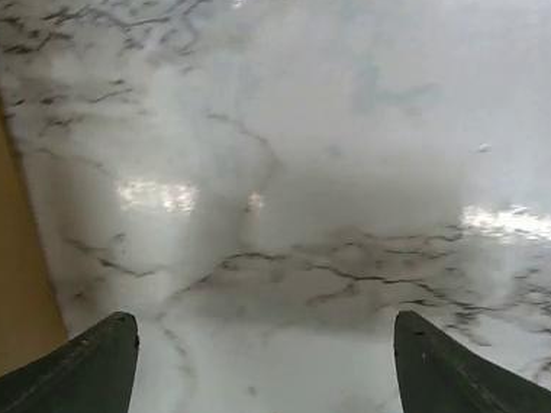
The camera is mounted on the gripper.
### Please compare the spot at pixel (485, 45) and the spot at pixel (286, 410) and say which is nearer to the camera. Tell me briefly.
The spot at pixel (485, 45) is closest.

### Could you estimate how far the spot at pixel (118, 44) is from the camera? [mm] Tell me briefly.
About 152 mm.

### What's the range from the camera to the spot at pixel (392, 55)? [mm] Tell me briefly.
It's roughly 144 mm from the lens.

